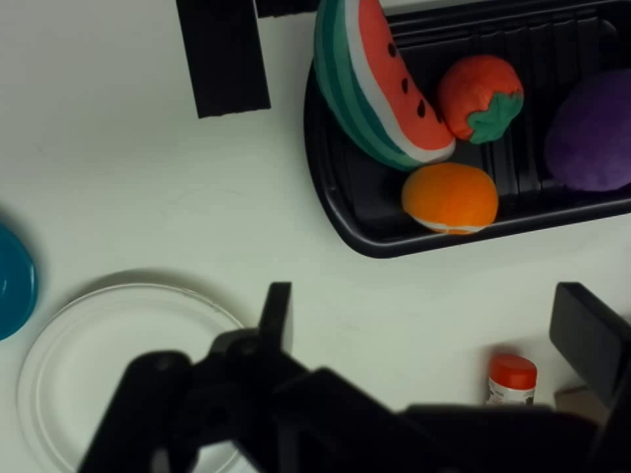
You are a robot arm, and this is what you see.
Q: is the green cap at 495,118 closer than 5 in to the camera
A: Nope.
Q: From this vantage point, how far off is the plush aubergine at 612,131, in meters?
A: 0.288 m.
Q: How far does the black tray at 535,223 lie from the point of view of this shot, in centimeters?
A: 33.1 cm.
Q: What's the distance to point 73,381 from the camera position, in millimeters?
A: 357 mm.
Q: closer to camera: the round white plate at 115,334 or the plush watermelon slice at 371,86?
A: The plush watermelon slice.
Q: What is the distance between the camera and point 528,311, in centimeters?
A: 37.4 cm.
